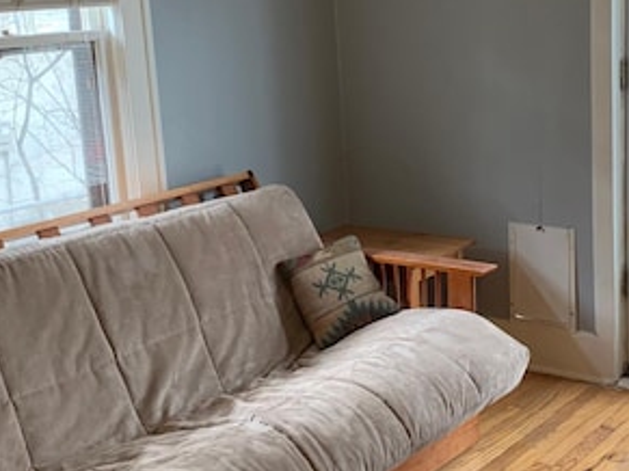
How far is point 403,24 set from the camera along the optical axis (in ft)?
12.5

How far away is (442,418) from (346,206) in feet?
4.90

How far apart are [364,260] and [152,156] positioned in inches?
28.8

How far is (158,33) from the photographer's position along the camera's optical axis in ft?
10.9

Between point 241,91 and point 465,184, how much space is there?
869 mm

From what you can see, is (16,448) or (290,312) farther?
(290,312)

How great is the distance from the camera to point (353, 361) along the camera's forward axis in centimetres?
284

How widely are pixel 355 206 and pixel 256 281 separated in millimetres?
1084

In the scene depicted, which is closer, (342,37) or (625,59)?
(625,59)

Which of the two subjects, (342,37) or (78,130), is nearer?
(78,130)

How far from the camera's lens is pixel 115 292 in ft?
9.20

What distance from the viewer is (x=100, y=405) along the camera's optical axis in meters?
2.67

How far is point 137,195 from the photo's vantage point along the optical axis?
3301 mm

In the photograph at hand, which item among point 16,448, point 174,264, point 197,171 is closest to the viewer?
point 16,448

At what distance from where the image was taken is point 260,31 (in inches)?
144

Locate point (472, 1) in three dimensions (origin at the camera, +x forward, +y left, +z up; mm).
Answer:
(3614, -547, 814)

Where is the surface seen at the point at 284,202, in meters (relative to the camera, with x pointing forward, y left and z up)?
(3.35, 0.09, 0.11)

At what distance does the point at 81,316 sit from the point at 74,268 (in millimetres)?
128

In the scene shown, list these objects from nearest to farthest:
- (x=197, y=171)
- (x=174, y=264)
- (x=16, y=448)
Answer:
(x=16, y=448) < (x=174, y=264) < (x=197, y=171)

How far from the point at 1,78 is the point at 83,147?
0.33 metres

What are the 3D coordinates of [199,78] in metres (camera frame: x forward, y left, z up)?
(3.47, 0.37, 0.51)

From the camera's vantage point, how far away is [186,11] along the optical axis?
134 inches

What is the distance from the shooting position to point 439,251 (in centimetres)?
358
